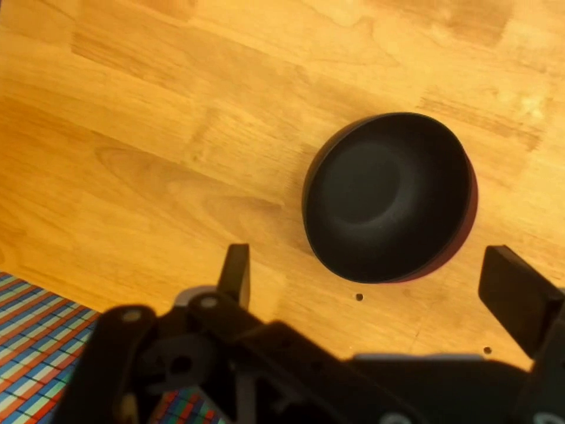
(1) Would you say the black bowl at x=376, y=194 sits under 30 cm away from the camera?
Solution: no
(2) What distance is the surface at x=252, y=121 from the camera at? (in centimeters) Reply in plain English.
Solution: Roughly 49.5 cm from the viewpoint.
(3) is the surface at x=181, y=40 nearer to camera compared to the surface at x=458, y=382
Solution: no
(4) Checking: how far is the pink bowl at x=462, y=232 from my camera right now? (in centimeters) Reply in plain English.
Solution: It's roughly 43.2 cm from the lens.
(5) How much distance separates the camera from the surface at x=128, y=388? (in centimeters) Reply in plain English.
Solution: Around 8.5 cm.
(6) Which is at a greater distance from the camera, the surface at x=146, y=356 or the surface at x=237, y=40? Reply in plain English.
Solution: I think the surface at x=237, y=40.
